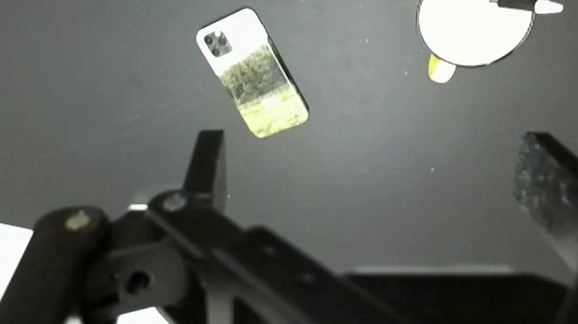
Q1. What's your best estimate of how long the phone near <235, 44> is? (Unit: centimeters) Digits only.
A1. 15

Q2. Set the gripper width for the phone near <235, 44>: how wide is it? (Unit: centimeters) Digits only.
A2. 7

